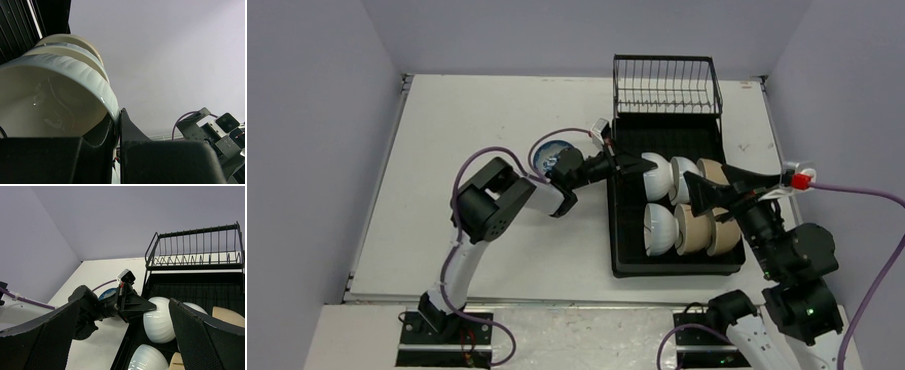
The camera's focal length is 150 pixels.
- tool tip to the white bowl at (162,320): 21.4 centimeters
